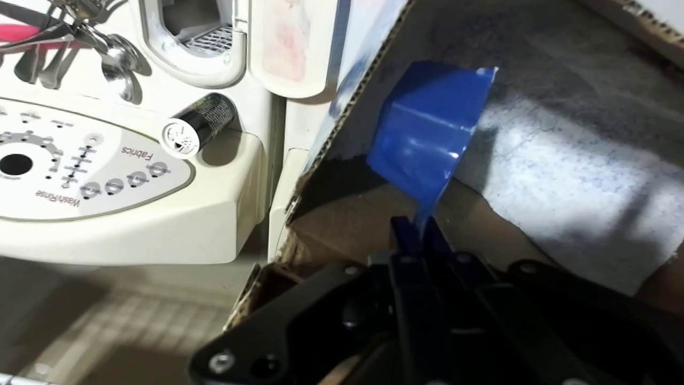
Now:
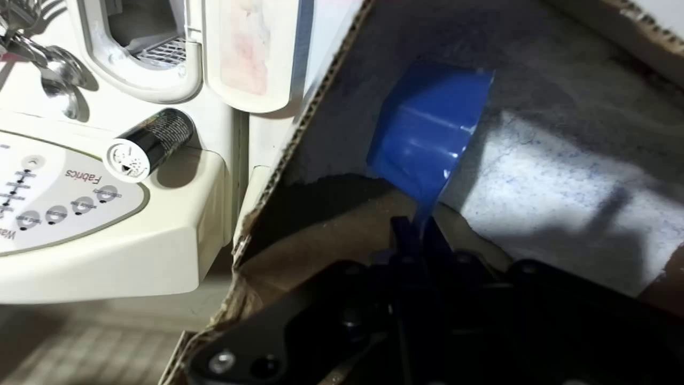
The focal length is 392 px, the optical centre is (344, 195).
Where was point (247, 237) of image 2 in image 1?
[298, 197]
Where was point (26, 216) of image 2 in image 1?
[88, 187]
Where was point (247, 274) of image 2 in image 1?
[296, 230]
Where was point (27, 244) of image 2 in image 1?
[89, 211]
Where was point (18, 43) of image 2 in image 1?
[84, 31]
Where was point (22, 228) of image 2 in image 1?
[85, 197]
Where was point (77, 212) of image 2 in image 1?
[132, 184]
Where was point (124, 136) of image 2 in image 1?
[177, 116]
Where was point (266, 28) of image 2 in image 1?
[306, 19]
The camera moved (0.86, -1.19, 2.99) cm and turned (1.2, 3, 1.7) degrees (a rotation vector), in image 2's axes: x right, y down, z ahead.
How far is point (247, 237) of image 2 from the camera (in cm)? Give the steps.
Match in image 1: (298, 197)
Lens distortion: small
With the camera's turn undone = (298, 197) rotated by (-1.2, -3, -1.7) degrees = (277, 207)
Parallax in x = 277 - 247 = 30 px
Pixels from centre = 277 - 344 = -67 px
Depth = (focal length × move right - pixels from centre × move ahead) / parallax = (392 × 0.86 - (-67) × 2.99) / 30 = (337.12 - (-200.33)) / 30 = 537.45 / 30 = 17.9 cm
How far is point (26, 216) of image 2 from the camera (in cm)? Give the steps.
Match in image 1: (88, 187)
Lens distortion: small
With the camera's turn undone = (88, 187) rotated by (-1.2, -3, -1.7) degrees = (58, 203)
Parallax in x = 58 - 26 = 32 px
Pixels from centre = 58 - 344 = -286 px
Depth = (focal length × move right - pixels from centre × move ahead) / parallax = (392 × 0.86 - (-286) × 2.99) / 32 = (337.12 - (-855.14)) / 32 = 1192.26 / 32 = 37.3 cm
